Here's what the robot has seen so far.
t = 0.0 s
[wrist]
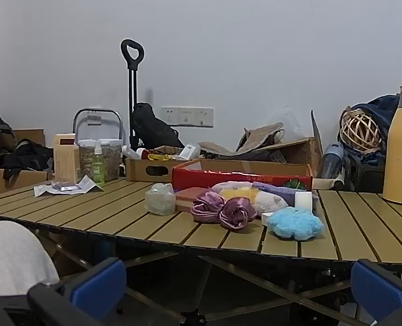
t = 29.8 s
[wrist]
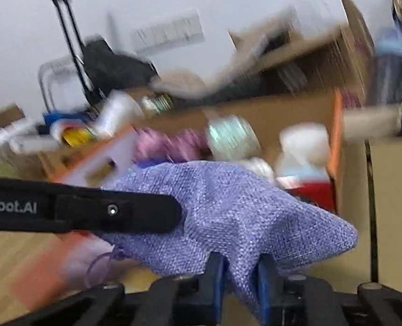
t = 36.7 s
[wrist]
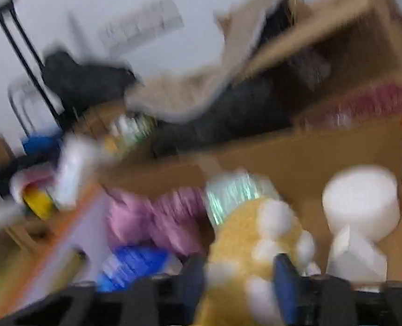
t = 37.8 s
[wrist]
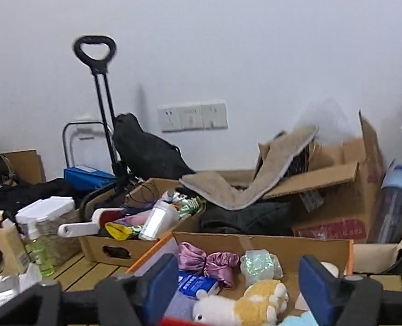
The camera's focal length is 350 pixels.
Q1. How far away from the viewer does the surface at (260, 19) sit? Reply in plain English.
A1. The depth of the surface at (260, 19) is 1.00 meters.

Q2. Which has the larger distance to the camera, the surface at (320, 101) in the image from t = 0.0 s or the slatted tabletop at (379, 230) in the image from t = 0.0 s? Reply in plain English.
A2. Of the surface at (320, 101) in the image from t = 0.0 s and the slatted tabletop at (379, 230) in the image from t = 0.0 s, the one sitting further away is the surface at (320, 101) in the image from t = 0.0 s.

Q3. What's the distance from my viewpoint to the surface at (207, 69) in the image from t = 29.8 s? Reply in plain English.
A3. The surface at (207, 69) in the image from t = 29.8 s has a depth from the camera of 1.06 meters.

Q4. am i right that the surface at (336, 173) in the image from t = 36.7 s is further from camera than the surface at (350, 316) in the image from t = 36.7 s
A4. yes

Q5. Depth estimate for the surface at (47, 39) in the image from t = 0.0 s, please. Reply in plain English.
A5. The camera sees the surface at (47, 39) in the image from t = 0.0 s at a depth of 1.75 meters.

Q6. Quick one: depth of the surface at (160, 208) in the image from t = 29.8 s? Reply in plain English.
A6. From where the picture was taken, the surface at (160, 208) in the image from t = 29.8 s is about 0.16 meters away.

